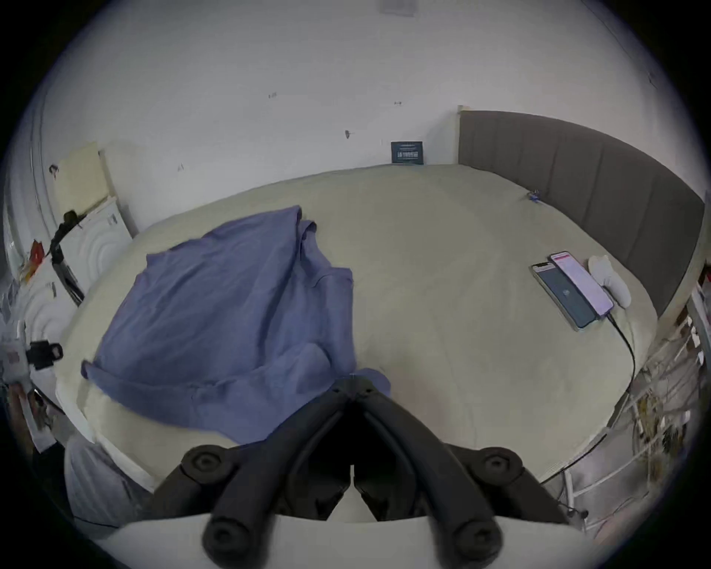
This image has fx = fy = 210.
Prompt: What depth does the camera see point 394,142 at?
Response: About 934 mm from the camera.

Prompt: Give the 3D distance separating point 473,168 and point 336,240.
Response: I get 779 mm.

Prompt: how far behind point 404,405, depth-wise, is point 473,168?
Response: Roughly 558 mm.

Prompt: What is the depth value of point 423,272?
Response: Its depth is about 315 mm.

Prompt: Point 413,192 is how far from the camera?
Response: Its depth is about 574 mm.

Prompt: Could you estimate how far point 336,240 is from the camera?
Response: Point 336,240 sits about 411 mm away.

